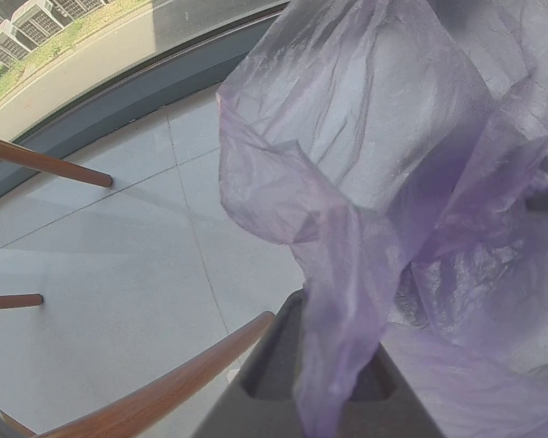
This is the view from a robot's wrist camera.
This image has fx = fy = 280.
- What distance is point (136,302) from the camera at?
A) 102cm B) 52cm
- B
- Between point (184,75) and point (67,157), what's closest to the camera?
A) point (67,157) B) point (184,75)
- B
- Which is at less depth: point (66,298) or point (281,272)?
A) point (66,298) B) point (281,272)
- B
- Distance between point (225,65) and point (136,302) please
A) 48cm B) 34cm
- A
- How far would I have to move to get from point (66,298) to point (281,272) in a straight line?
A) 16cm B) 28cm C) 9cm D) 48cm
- D
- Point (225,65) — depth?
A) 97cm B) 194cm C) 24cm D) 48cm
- D
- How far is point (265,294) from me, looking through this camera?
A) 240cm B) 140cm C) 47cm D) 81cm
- C
